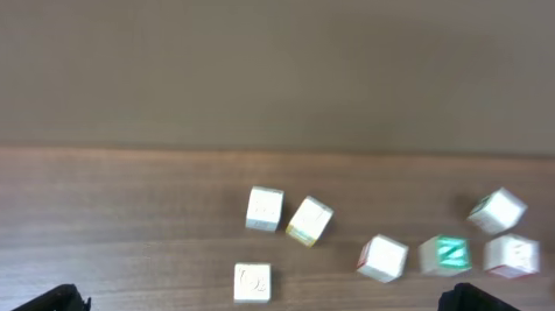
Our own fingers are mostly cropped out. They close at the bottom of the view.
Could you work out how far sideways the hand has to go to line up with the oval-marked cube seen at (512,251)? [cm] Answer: Approximately 22.9 centimetres to the right.
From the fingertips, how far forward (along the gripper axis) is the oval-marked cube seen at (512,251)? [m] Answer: 0.213 metres or so.
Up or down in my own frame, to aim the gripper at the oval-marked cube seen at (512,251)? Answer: Go down.
